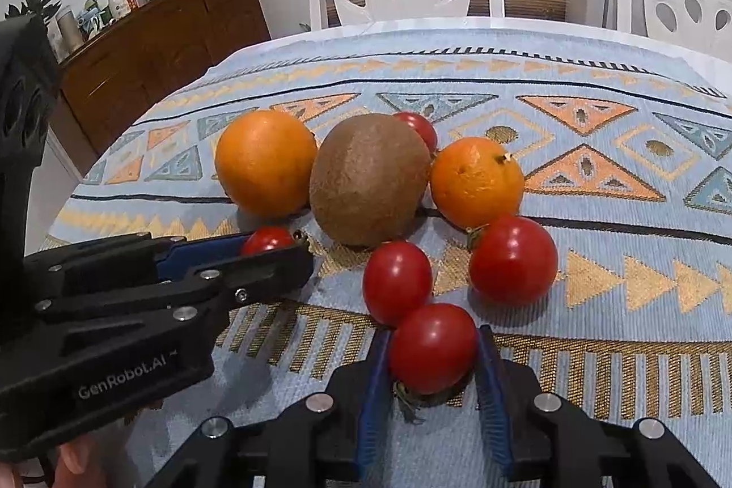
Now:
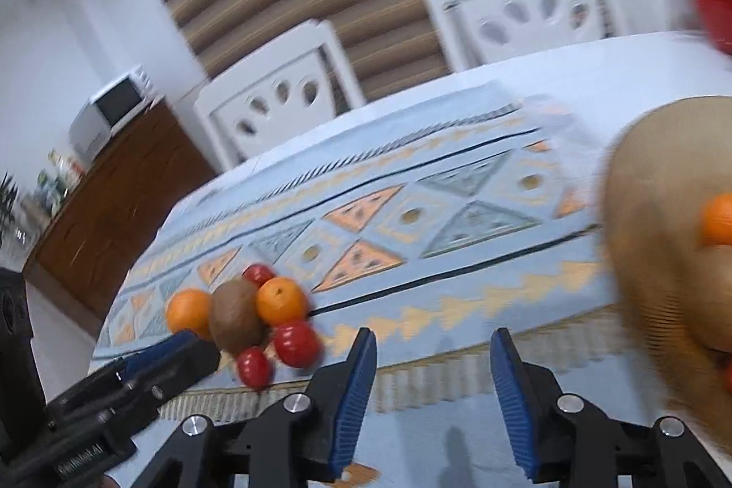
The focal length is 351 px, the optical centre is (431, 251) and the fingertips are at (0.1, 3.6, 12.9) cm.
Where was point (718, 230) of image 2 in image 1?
out of view
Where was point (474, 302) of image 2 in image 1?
out of view
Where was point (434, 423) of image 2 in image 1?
[721, 438]
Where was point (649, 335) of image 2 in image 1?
out of view
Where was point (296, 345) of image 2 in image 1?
[526, 260]
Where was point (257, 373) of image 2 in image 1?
[414, 295]
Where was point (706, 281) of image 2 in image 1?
out of view
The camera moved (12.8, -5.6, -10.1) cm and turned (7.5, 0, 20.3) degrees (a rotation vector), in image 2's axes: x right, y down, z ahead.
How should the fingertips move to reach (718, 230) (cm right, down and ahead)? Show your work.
In image 1: out of view, so can't triangulate
Depth ≈ 16.4 cm
Right of the camera ≈ 17.8 cm
Down from the camera ≈ -1.3 cm
Offset = (right, down, depth) - fingertips = (17.8, -1.3, 16.4) - (0.1, 3.6, 12.9) = (17.7, -4.9, 3.5) cm
Is that point where the fingertips would close? no
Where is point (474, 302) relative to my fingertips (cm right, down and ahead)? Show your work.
In image 1: out of view, so can't triangulate
Depth ≈ 21.9 cm
Right of the camera = (x - centre x) × depth / focal length = (474 - 431) × 21.9 / 351 = 2.7 cm
Down from the camera = (y - centre y) × depth / focal length = (302 - 251) × 21.9 / 351 = 3.2 cm
Offset = (right, down, depth) - fingertips = (2.7, 3.2, 21.9) - (0.1, 3.6, 12.9) = (2.6, -0.4, 9.0) cm
Is that point where the fingertips would close? no
